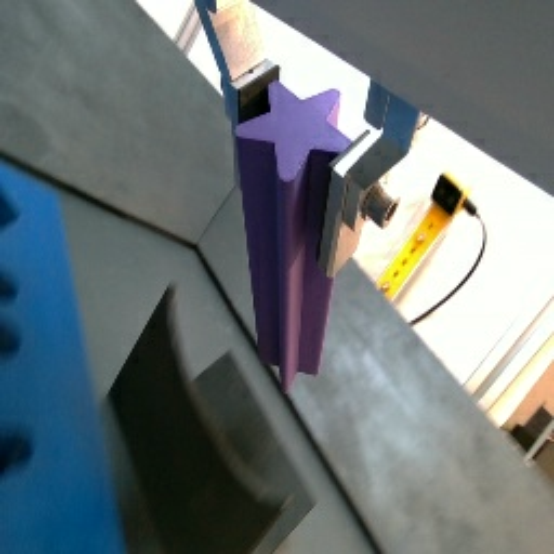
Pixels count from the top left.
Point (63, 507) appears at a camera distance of 115 millimetres.
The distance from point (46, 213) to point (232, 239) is 324 millimetres.
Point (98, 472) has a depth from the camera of 131 millimetres.
